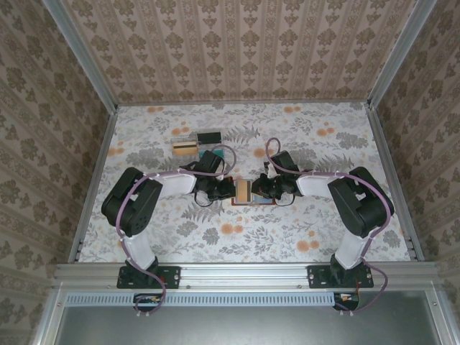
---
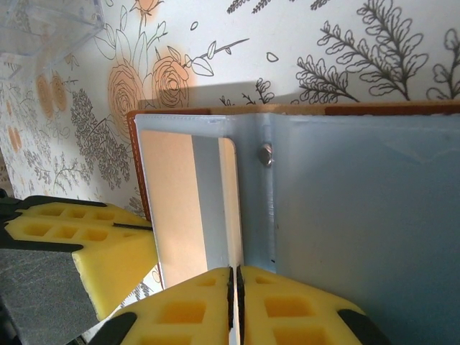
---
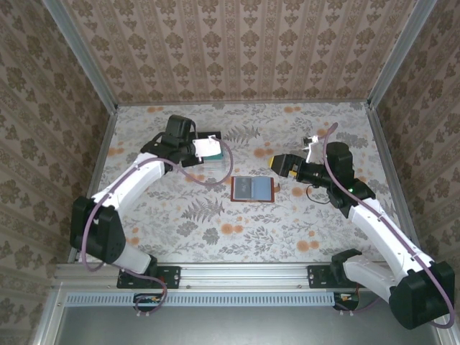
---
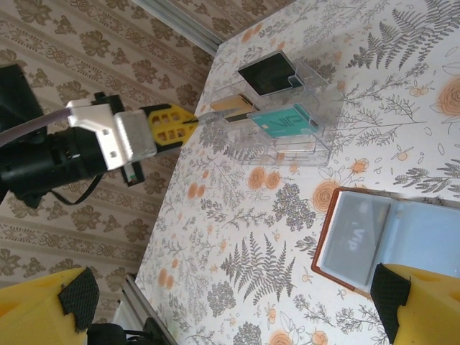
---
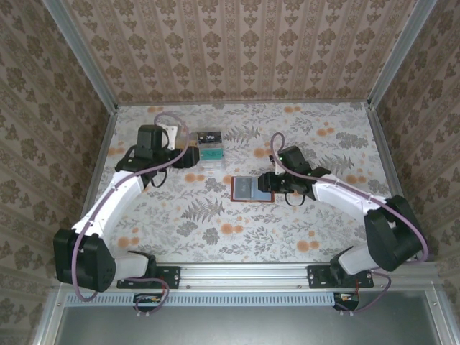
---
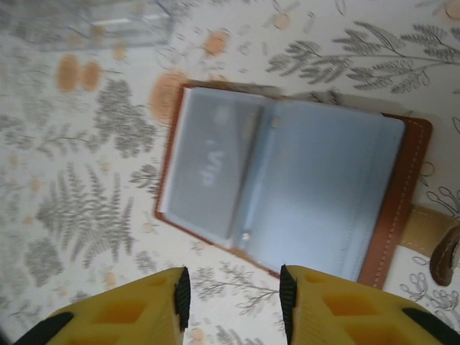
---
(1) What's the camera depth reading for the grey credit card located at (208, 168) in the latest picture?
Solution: 18.4 centimetres
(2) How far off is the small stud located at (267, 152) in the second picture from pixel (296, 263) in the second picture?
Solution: 3.3 centimetres
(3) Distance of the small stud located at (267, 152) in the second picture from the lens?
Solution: 8.2 centimetres
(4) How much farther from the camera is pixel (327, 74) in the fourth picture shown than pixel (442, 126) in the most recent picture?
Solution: 29.6 centimetres
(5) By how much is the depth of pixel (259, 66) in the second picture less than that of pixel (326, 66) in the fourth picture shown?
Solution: 35.0 centimetres
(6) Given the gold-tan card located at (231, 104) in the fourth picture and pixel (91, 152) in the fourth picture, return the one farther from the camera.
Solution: The gold-tan card located at (231, 104) in the fourth picture
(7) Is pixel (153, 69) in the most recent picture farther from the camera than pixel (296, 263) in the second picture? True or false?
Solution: True
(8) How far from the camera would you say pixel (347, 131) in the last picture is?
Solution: 14.4 centimetres
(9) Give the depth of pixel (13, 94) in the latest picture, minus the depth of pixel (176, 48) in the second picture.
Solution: 23.6 centimetres
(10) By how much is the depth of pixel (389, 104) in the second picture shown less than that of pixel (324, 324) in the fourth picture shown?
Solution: 24.0 centimetres
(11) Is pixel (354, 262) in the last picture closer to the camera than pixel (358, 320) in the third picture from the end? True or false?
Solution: True
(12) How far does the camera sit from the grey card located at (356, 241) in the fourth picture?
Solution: 29.5 centimetres
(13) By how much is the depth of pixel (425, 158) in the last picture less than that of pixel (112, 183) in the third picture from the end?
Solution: 61.4 centimetres
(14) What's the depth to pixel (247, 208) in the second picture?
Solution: 8.9 centimetres
